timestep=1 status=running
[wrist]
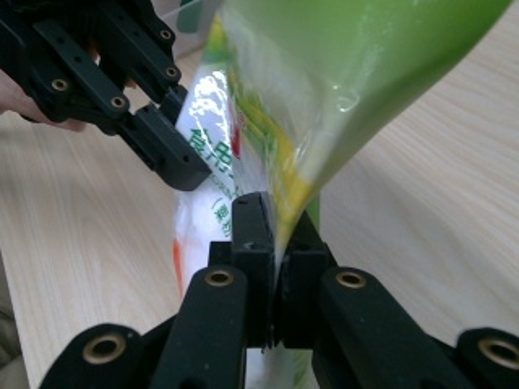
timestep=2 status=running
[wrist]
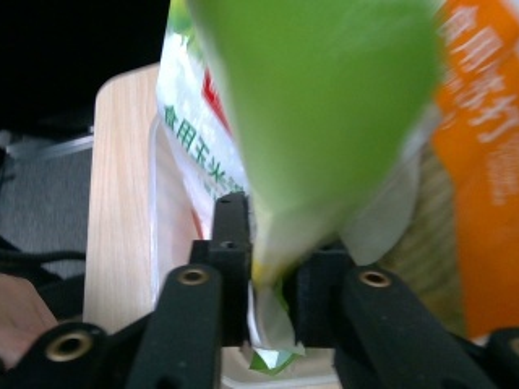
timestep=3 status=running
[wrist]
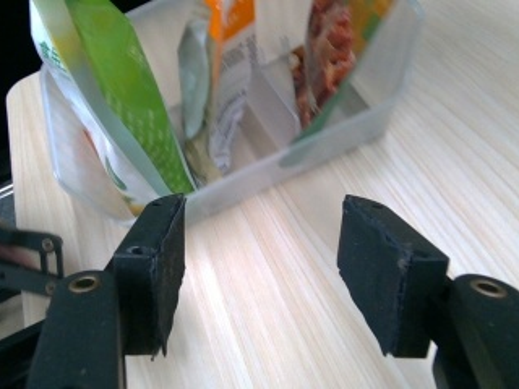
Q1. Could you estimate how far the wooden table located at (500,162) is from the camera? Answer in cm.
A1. 26.0

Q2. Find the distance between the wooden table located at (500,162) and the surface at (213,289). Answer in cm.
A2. 22.0

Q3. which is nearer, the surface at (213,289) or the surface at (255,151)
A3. surface at (213,289)

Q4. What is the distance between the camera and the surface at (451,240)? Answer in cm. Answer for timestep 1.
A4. 22.3

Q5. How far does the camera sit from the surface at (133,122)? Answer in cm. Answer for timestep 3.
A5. 19.1

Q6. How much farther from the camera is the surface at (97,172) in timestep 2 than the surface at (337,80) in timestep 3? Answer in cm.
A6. 8.0

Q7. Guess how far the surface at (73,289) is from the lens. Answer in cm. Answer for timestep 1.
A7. 23.1

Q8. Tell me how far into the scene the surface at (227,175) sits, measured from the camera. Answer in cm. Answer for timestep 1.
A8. 14.7

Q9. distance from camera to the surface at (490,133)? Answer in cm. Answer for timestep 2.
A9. 12.1

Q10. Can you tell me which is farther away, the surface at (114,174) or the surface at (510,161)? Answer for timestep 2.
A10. surface at (114,174)

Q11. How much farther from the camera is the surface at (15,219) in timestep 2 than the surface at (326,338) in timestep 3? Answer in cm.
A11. 87.7

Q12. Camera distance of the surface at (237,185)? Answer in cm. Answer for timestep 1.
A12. 13.9

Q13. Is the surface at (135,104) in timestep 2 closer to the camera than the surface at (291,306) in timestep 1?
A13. no

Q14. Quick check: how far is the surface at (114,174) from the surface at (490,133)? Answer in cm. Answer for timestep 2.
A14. 26.0

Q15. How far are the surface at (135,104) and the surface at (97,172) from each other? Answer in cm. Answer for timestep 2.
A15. 7.4

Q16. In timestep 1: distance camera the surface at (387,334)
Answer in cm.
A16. 5.7

